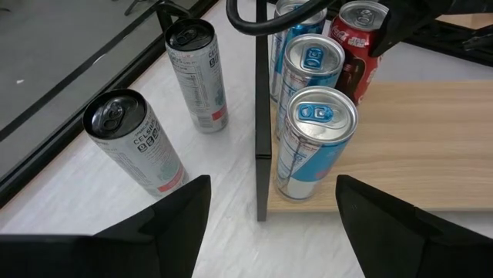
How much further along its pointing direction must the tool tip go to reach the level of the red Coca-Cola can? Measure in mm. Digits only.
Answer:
177
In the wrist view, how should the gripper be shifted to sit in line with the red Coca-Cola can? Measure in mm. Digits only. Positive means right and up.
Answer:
98, 81
